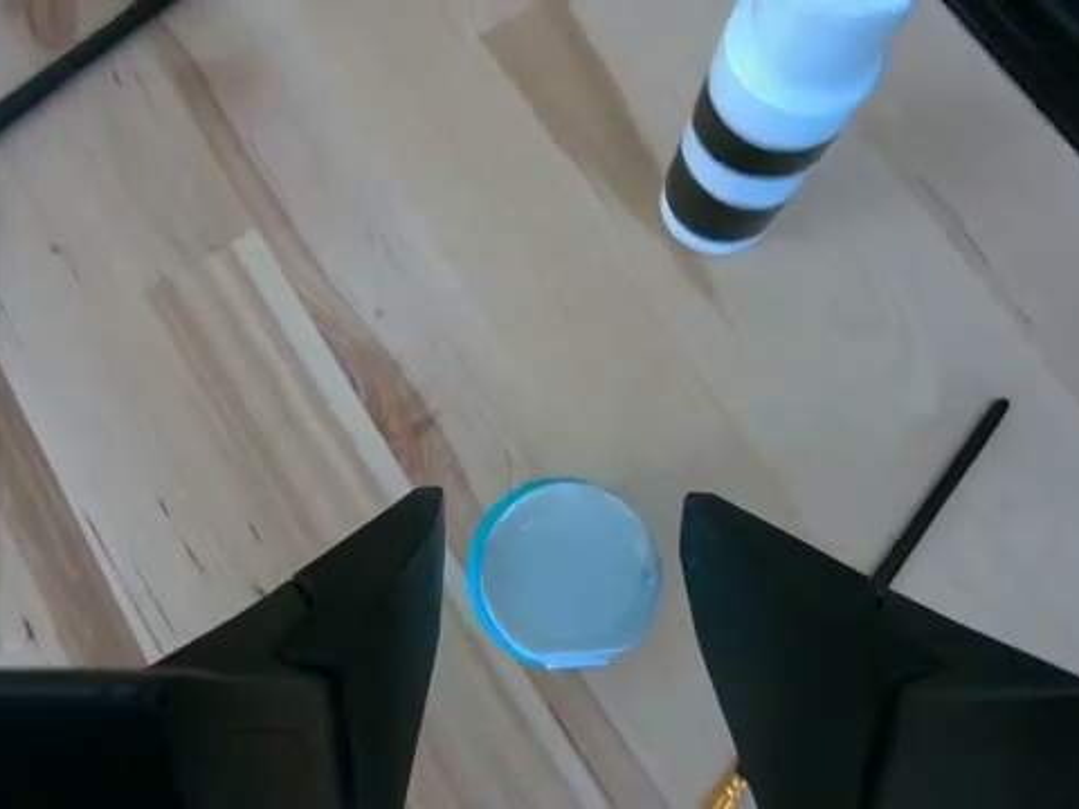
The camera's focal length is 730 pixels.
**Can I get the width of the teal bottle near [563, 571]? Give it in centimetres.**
3.1

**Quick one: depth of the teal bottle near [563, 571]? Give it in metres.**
0.119

